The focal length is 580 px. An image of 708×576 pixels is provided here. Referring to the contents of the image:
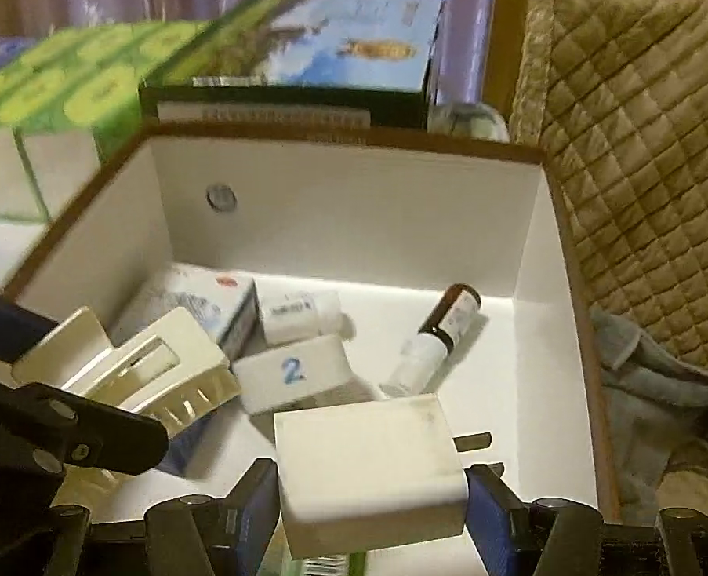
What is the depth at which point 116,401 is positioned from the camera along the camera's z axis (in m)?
0.171

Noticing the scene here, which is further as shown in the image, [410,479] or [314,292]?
[314,292]

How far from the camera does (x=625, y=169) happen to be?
1.608ft

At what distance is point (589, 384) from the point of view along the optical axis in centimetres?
19.6

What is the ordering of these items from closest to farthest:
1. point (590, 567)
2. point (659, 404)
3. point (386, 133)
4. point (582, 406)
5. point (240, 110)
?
point (590, 567) → point (582, 406) → point (386, 133) → point (240, 110) → point (659, 404)

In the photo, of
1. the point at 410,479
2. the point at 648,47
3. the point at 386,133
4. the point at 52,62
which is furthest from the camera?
the point at 52,62

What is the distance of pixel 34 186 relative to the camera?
43.8cm

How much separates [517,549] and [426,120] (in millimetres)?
310

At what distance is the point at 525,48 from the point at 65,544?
1.723 feet

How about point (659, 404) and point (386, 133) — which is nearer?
point (386, 133)

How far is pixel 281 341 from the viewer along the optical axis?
1.137 feet

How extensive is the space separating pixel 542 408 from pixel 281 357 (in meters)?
0.128

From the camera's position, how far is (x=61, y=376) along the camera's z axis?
0.175 m

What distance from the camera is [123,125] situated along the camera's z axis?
0.419 meters

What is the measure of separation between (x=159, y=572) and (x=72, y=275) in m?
0.241

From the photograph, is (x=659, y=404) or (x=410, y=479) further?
(x=659, y=404)

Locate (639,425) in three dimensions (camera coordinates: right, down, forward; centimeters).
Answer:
(31.0, 14.5, 57.2)

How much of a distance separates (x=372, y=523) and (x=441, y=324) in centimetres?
21.4

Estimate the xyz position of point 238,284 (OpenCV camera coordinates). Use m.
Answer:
(-0.067, -0.002, 0.338)

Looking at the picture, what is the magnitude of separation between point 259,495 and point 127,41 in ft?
1.852

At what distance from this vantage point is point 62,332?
17.5cm

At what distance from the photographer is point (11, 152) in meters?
0.418

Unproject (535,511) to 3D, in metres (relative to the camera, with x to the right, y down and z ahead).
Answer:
(0.032, 0.039, 0.095)
